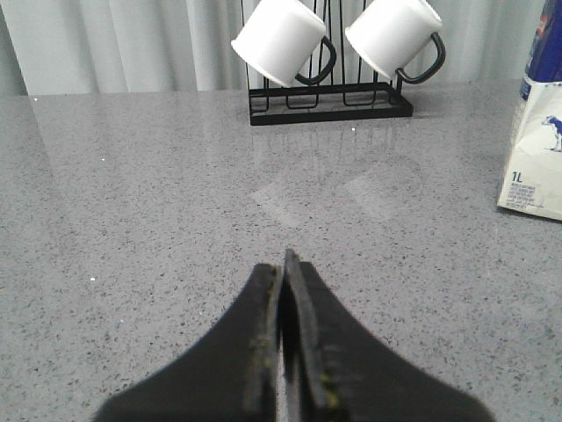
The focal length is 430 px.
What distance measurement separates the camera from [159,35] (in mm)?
715

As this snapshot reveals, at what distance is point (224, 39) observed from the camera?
2.352ft

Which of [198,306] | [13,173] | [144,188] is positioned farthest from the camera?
[13,173]

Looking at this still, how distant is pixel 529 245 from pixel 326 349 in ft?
1.044

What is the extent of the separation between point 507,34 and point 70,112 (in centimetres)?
72.5

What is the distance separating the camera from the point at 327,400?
0.061 metres

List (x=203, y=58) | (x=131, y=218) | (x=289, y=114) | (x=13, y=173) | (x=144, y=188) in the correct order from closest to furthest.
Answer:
(x=131, y=218)
(x=144, y=188)
(x=13, y=173)
(x=289, y=114)
(x=203, y=58)

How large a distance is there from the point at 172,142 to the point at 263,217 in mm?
221

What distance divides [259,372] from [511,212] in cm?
36.9

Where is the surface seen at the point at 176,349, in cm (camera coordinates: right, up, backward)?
(-6.2, -9.4, -25.8)

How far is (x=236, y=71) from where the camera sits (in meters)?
0.748

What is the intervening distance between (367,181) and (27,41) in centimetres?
61.3

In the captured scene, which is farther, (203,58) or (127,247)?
(203,58)

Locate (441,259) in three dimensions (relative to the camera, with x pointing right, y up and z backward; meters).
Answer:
(0.119, -0.051, -0.322)

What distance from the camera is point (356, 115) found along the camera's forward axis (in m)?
0.592

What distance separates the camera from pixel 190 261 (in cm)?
33.1

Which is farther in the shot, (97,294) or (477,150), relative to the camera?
(477,150)

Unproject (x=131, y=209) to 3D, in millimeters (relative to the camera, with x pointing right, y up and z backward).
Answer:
(-141, -17, -403)

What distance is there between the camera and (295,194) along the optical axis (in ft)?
1.366

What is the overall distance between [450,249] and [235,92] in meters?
0.497

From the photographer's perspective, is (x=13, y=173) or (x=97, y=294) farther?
(x=13, y=173)

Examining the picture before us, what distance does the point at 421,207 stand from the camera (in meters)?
0.387

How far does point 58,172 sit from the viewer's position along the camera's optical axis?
48.0 centimetres
